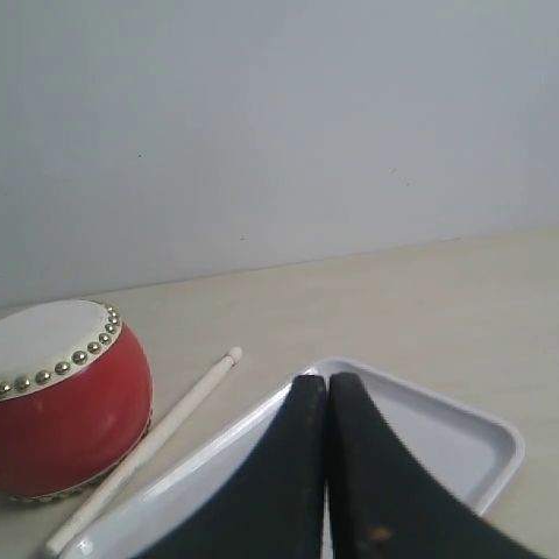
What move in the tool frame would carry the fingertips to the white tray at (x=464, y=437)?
3.9 inches right, 7.3 inches down, 9.1 inches forward.
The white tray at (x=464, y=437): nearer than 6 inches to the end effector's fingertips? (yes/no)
No.
